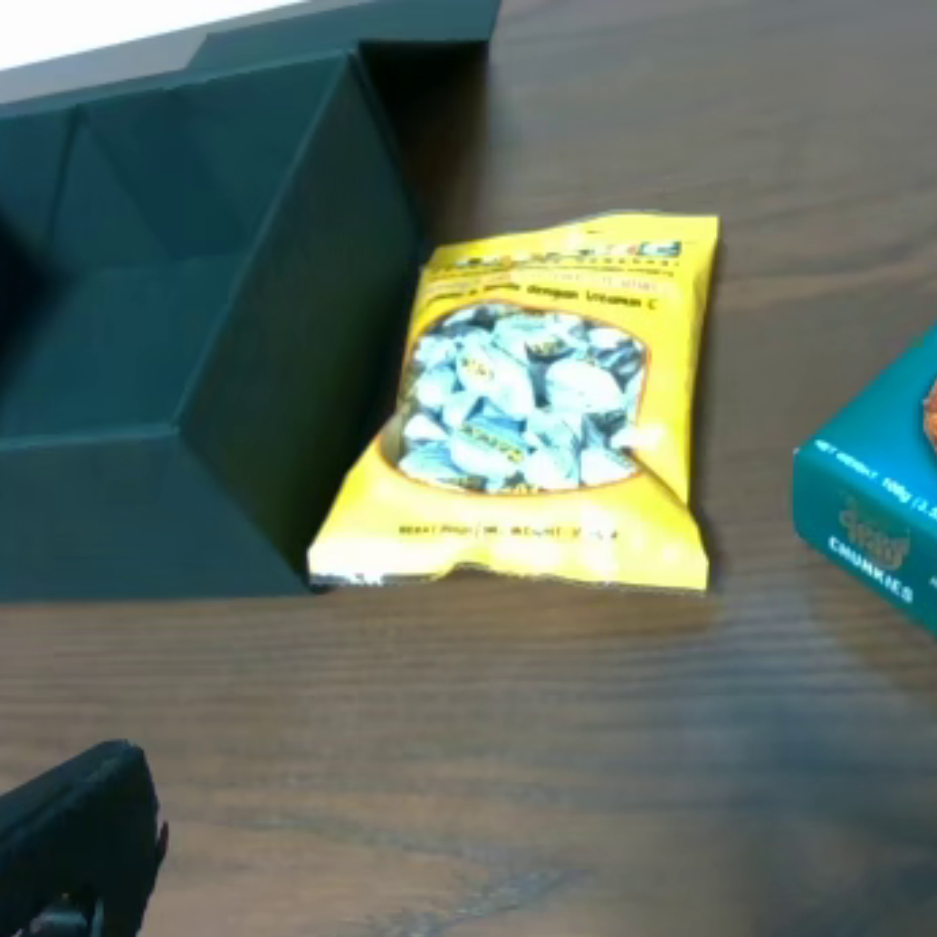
What's the depth of the yellow snack bag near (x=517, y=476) in this frame?
A) 83.5 centimeters B) 45.6 centimeters C) 24.9 centimeters
C)

Should the hand be moved left or right to match up with the yellow snack bag?
A) right B) left
B)

